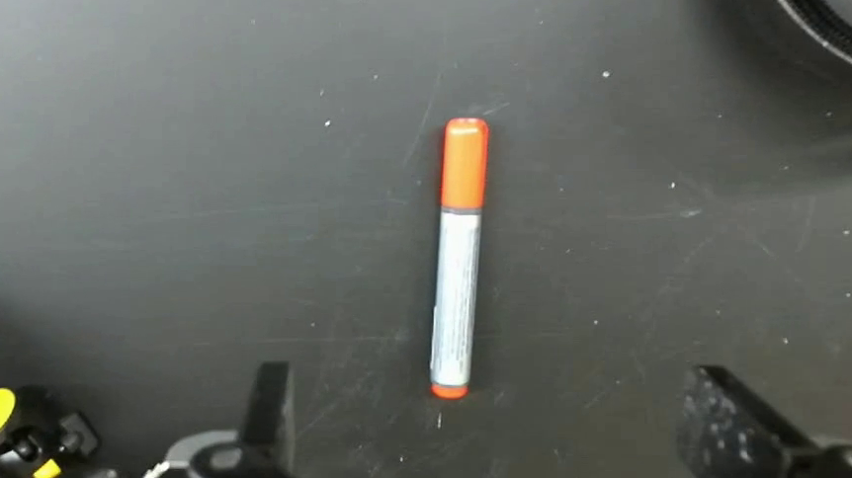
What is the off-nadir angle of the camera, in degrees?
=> 16
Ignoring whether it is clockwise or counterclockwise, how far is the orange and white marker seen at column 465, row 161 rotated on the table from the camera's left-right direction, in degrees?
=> 87
